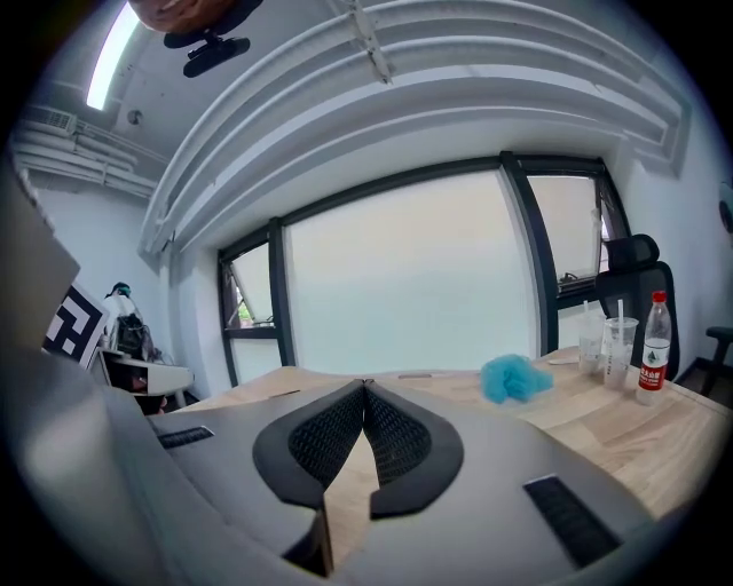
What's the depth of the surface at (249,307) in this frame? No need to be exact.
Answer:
157 centimetres
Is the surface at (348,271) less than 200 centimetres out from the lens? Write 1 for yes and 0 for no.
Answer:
1
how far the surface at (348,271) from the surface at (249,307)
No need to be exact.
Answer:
124 centimetres
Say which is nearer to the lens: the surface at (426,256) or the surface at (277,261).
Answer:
the surface at (426,256)
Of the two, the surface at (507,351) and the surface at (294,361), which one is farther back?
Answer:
the surface at (294,361)
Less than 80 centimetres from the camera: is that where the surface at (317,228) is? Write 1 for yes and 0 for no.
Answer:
0
